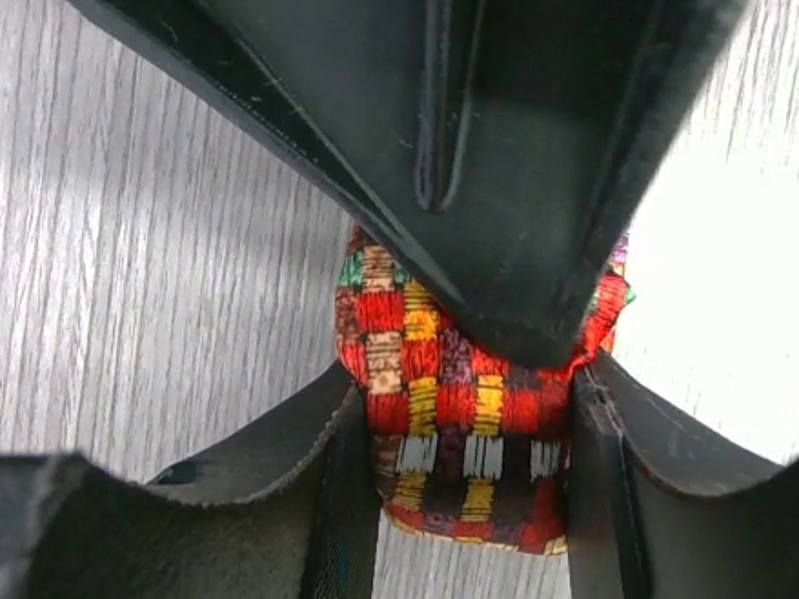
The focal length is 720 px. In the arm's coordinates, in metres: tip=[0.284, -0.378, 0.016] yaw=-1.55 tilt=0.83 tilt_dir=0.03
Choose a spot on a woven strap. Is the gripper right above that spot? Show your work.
Woven strap: at (468, 426)
Where the gripper would land: (480, 337)
Error right in the image ≈ -0.001 m
Error up in the image ≈ -0.007 m
Image right, in the arm's axes = (cos(yaw), sin(yaw)) = (cos(-1.55), sin(-1.55)) = (0.021, -1.000)
Image up, in the arm's axes = (-sin(yaw), cos(yaw)) = (1.000, 0.021)
Move = error right · image right + error up · image up = -0.001 · (0.021, -1.000) + (-0.007) · (1.000, 0.021) = (-0.007, 0.001) m
Target = tip + move = (0.284, -0.378) + (-0.007, 0.001) = (0.277, -0.377) m
Length of the move = √((-0.007)² + 0.001²) = 0.007 m
Lined up (within 0.02 m)? 0.007 < 0.02, so yes
